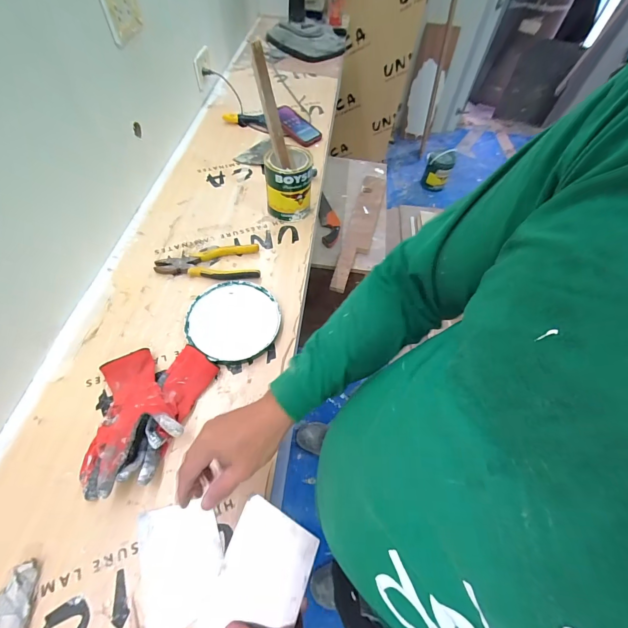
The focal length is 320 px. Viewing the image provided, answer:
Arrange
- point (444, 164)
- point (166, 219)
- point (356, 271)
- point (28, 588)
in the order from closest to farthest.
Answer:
point (28, 588) → point (166, 219) → point (356, 271) → point (444, 164)

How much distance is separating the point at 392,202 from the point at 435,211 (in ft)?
0.992

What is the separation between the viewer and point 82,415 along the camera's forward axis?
0.507 m

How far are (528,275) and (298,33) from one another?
5.161ft

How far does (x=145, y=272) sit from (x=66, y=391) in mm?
257

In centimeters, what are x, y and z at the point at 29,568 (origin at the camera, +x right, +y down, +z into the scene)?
(-34.7, 31.1, 39.1)

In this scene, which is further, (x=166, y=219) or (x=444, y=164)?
(x=444, y=164)

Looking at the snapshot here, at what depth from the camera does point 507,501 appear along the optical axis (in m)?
0.177

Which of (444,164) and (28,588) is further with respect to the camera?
(444,164)

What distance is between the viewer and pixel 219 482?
358 millimetres

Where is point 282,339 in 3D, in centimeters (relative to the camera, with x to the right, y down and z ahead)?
(-5.9, 4.7, 59.7)

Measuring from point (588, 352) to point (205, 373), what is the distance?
0.495m

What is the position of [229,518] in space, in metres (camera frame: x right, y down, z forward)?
(-0.117, 0.282, 0.443)

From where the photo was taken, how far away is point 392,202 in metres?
2.283

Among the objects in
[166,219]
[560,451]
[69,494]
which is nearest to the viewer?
[560,451]

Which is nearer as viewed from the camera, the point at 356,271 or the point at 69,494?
the point at 69,494

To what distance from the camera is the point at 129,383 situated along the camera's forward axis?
507mm

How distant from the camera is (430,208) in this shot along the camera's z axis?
7.109ft

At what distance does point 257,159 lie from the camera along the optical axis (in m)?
0.894

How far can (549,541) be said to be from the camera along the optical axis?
0.153 metres

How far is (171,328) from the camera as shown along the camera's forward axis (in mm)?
600

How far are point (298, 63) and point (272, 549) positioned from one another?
154.4 cm

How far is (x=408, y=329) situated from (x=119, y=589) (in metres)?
0.479
